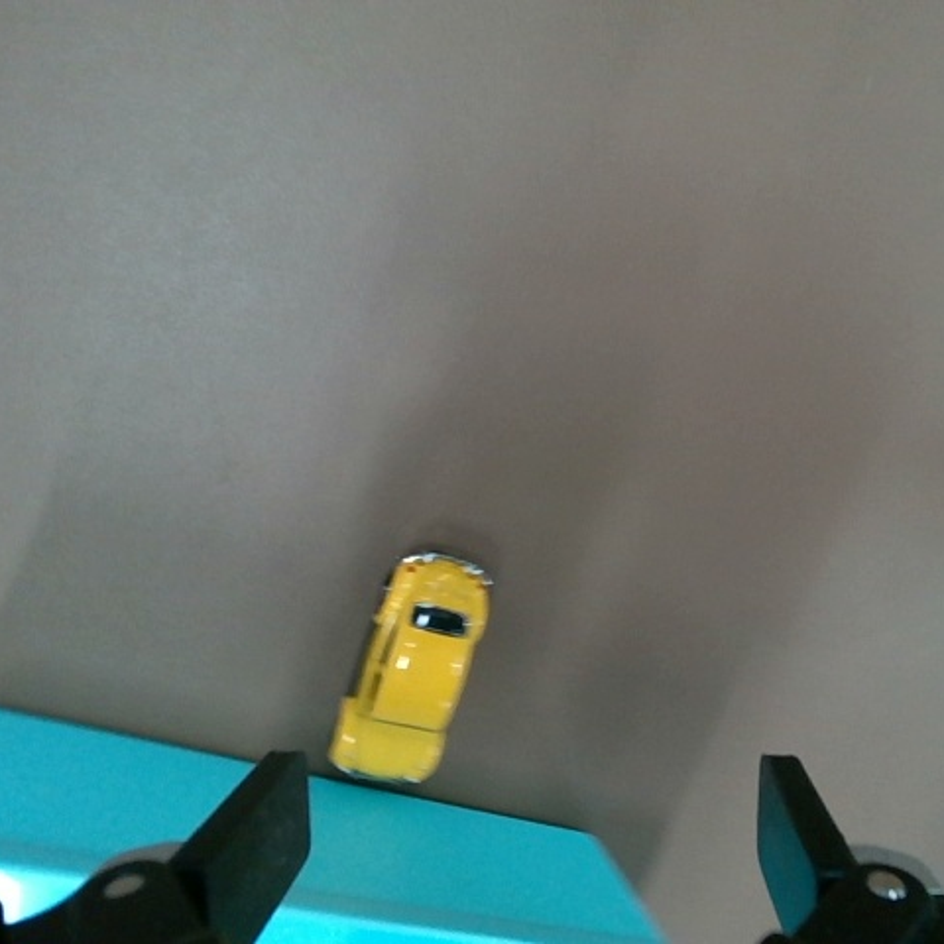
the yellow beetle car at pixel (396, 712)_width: 4.2 centimetres
